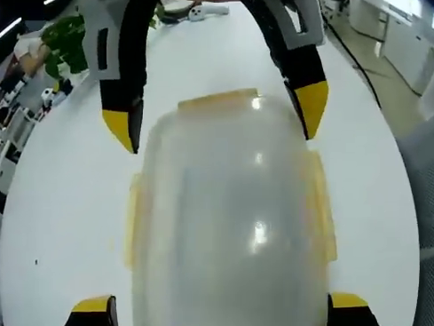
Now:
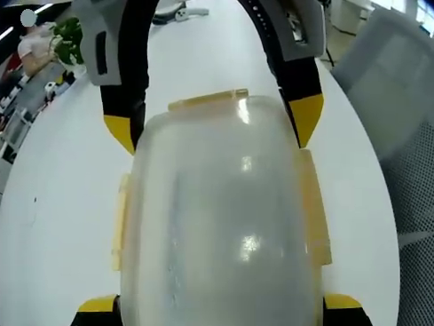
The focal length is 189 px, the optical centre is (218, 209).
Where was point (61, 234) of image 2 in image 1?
hidden
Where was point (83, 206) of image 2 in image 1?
hidden
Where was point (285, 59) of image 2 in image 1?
on the gripper
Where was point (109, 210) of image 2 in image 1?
out of view
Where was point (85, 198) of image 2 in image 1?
hidden
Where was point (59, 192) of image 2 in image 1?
[62, 273]
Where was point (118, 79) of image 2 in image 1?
on the gripper
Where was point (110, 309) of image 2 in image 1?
on the gripper
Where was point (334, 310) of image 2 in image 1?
on the gripper
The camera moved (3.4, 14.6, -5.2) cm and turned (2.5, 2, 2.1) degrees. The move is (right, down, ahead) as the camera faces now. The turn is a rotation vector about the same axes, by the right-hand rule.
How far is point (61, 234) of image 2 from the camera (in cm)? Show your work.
In image 1: hidden, so can't triangulate
Depth ≈ 21.2 cm
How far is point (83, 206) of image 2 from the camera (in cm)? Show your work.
In image 1: hidden, so can't triangulate
Depth ≈ 21.4 cm
